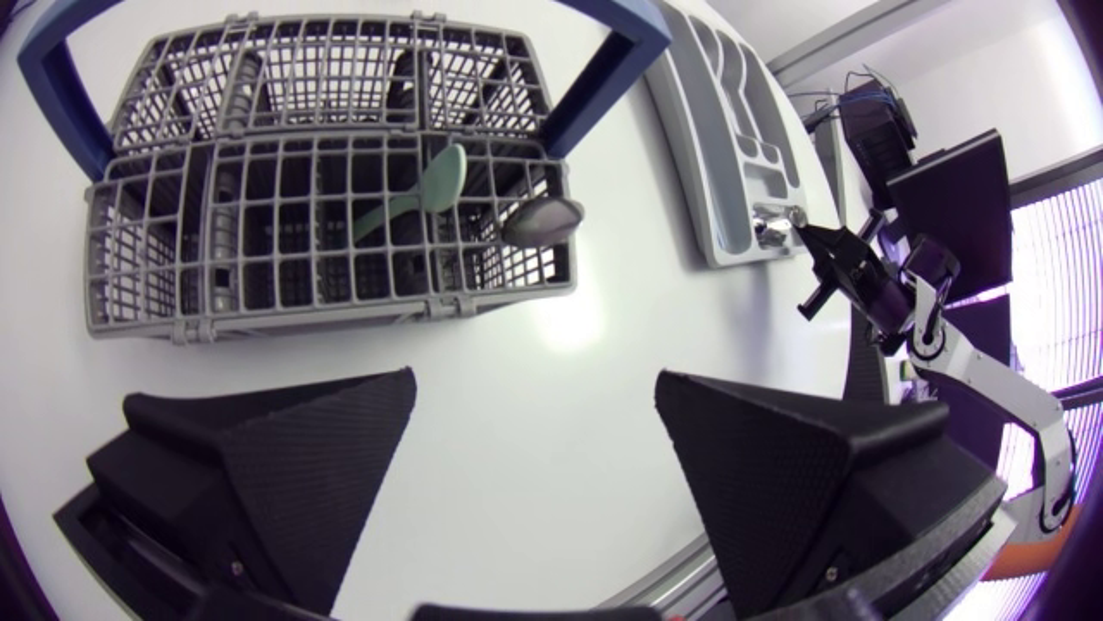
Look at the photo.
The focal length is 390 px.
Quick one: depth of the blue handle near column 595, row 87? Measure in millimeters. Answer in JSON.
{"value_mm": 140}
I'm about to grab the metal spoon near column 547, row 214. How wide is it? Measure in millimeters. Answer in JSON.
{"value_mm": 20}
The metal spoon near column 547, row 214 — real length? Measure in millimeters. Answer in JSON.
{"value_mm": 31}
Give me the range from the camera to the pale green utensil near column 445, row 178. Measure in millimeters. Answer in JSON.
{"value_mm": 137}
